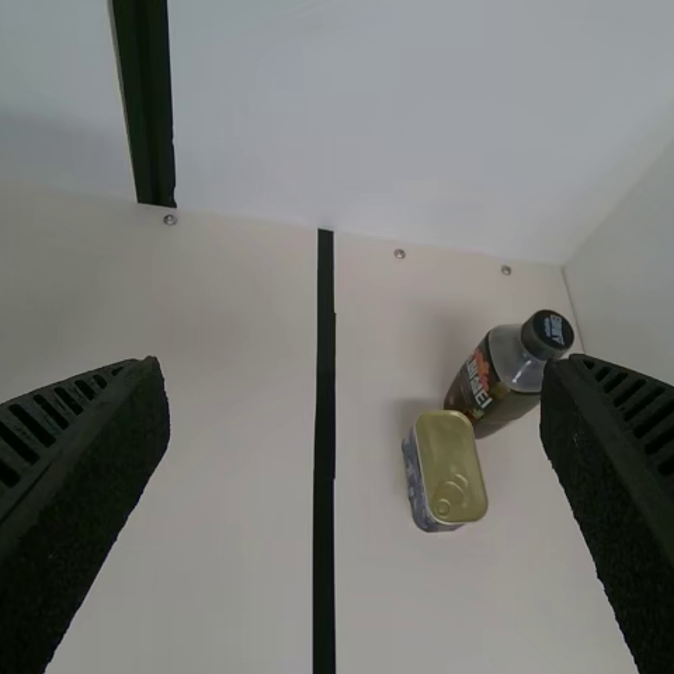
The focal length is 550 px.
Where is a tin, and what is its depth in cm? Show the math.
Pixel: (450, 471)
Endpoints: (430, 412), (454, 529)
Apparent span = √((454 − 430)² + (529 − 412)²) = 119 px
True span ≈ 10.2 cm
Depth = focal length × true span / apparent span = 550 × 10.2 / 119 = 47.1 cm
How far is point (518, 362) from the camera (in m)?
0.448
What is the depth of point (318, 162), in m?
0.557
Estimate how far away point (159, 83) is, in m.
0.472
